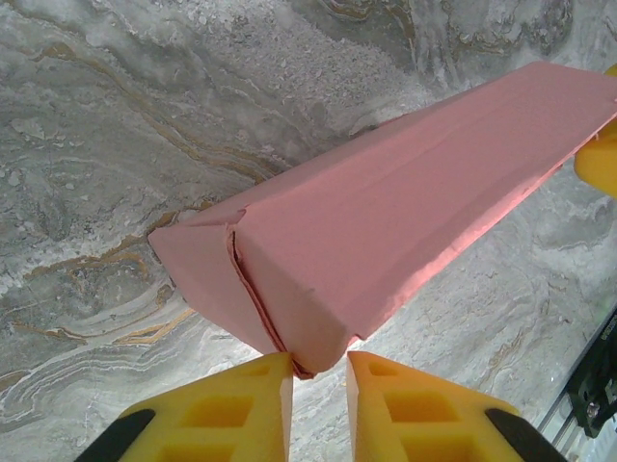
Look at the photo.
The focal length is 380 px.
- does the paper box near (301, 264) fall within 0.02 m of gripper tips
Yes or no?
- No.
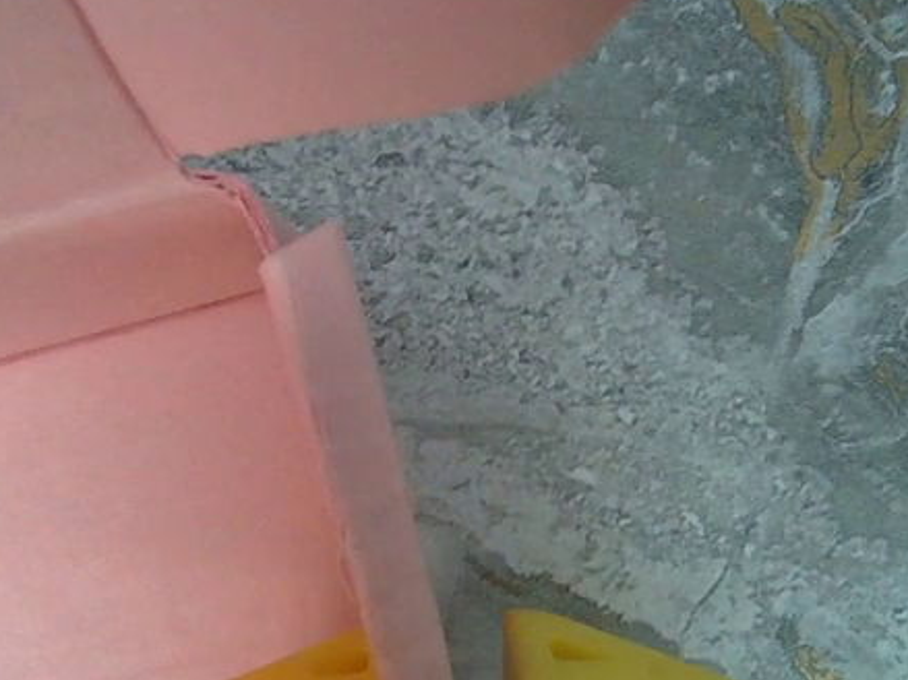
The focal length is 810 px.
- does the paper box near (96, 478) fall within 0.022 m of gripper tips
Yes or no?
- No.
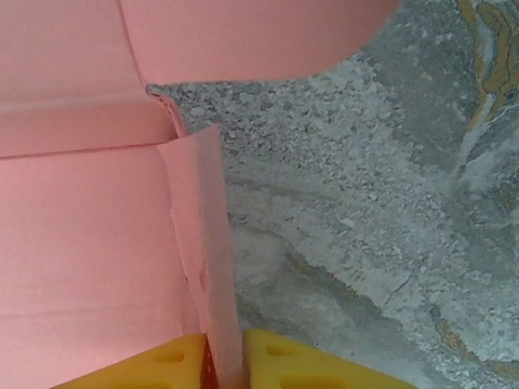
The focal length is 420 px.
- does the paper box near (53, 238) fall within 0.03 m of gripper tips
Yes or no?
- No.
